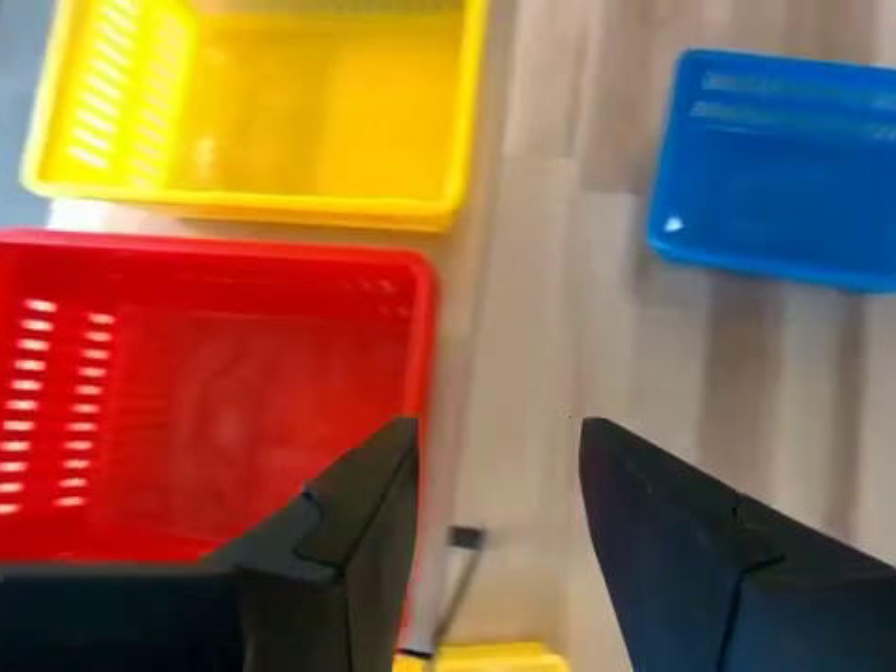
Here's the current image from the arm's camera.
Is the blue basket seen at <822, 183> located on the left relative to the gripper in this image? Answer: no
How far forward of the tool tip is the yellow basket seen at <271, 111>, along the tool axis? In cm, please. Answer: 33.5 cm ahead.
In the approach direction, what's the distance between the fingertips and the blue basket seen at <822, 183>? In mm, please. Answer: Looks like 277 mm.
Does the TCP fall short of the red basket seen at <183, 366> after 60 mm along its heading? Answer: yes
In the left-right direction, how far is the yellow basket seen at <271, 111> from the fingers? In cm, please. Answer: Should be 13.5 cm to the left.
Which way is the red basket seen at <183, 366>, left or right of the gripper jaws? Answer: Should be left.
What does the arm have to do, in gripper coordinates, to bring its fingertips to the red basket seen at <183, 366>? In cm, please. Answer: Go 12.3 cm to the left, 3.9 cm down and 13.4 cm forward.
